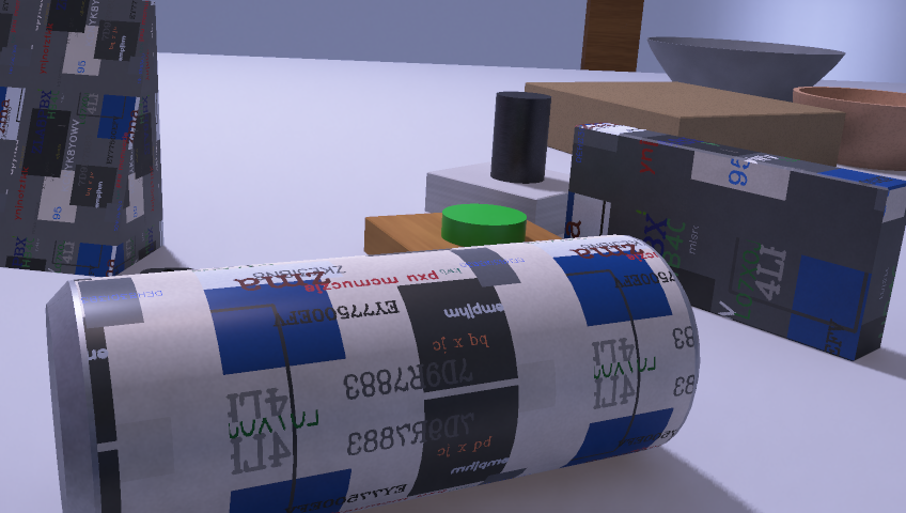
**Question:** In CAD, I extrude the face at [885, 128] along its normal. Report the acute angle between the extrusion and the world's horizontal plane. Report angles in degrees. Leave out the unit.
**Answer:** 17

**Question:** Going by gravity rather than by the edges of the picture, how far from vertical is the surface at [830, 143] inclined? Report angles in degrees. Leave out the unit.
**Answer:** 0

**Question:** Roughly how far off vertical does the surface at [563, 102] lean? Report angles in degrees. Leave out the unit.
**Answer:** 0

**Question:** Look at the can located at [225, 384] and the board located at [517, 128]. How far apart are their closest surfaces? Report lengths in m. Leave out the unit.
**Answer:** 0.156

